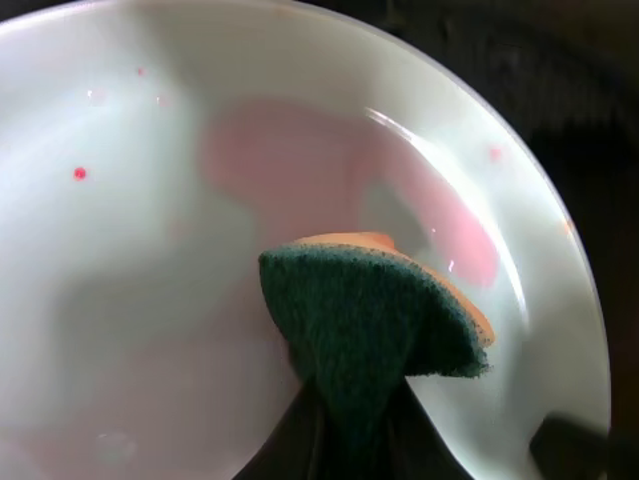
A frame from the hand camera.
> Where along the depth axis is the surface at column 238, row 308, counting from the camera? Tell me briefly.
Estimated at 10.9 centimeters.
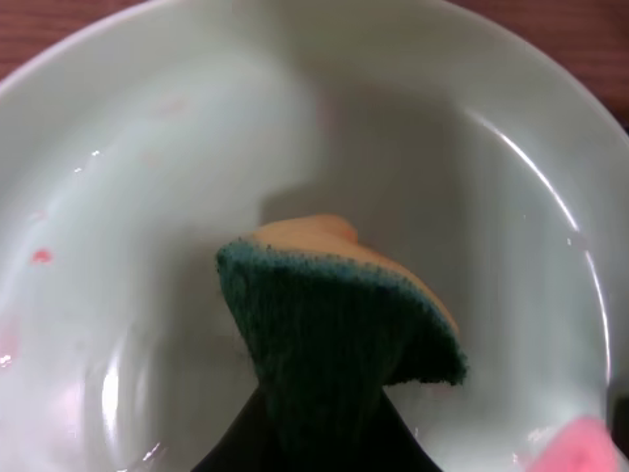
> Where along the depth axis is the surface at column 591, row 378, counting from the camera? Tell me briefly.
Estimated at 12.1 centimeters.
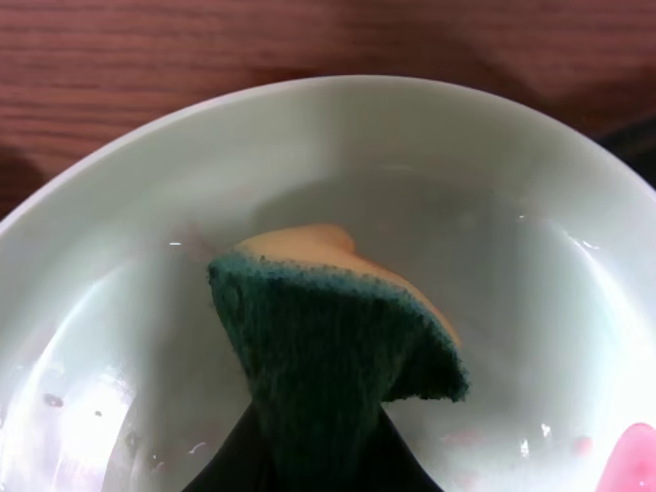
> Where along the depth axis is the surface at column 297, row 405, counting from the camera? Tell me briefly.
Estimated at 6.3 centimeters.
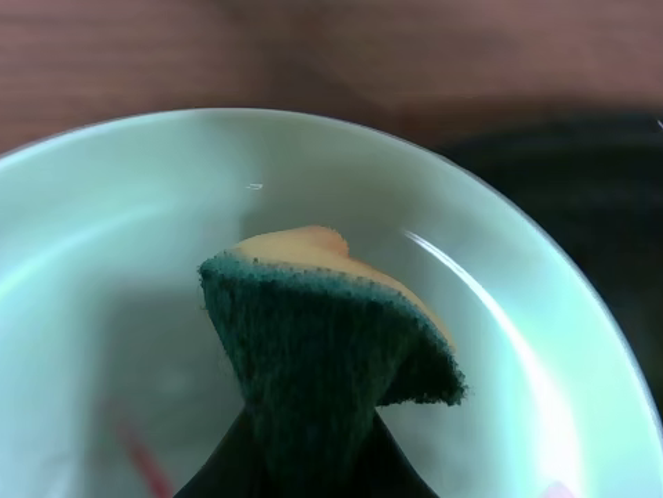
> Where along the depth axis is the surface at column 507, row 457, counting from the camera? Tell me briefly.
Estimated at 12.1 centimeters.
